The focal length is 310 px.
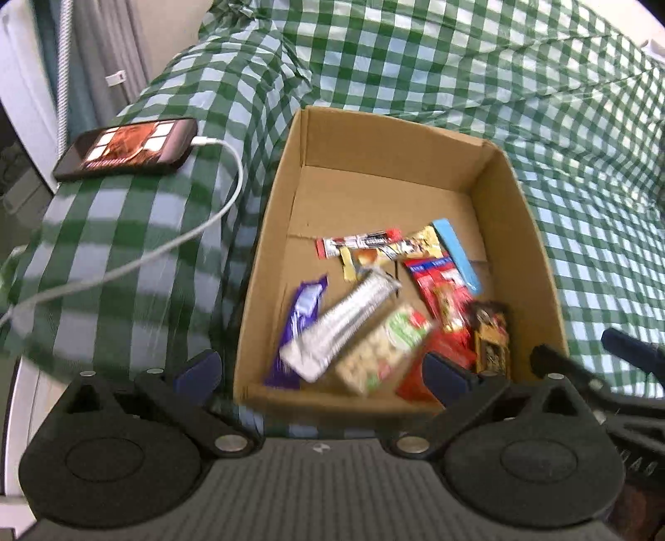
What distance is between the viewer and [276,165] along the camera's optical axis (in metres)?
0.470

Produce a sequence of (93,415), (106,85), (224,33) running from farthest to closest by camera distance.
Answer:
(106,85) > (224,33) > (93,415)

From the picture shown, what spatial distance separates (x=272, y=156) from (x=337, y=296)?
0.275 metres

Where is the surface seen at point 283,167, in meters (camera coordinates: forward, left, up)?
(0.292, 0.040, 0.109)

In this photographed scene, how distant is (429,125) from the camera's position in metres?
0.532

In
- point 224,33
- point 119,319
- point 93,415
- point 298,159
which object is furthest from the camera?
point 224,33

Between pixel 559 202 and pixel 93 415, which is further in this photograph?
pixel 559 202

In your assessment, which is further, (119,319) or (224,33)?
(224,33)

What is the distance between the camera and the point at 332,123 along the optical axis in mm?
361

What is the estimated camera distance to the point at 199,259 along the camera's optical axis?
0.259 meters

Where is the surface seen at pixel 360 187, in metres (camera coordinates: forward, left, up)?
(0.414, -0.050, 0.125)

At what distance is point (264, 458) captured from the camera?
5.4cm

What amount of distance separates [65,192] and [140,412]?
0.845 feet

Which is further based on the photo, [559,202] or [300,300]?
[559,202]

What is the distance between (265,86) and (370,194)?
23.3cm

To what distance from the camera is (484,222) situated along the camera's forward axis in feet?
1.258

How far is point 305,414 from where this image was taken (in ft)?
0.690

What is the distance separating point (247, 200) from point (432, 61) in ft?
1.510

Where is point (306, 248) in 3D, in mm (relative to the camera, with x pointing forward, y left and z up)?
(359, 21, 35)

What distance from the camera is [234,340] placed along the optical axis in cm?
31.4

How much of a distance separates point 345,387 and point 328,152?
302 millimetres

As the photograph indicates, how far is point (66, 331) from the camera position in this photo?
15.8cm

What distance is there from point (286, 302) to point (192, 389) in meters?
0.221
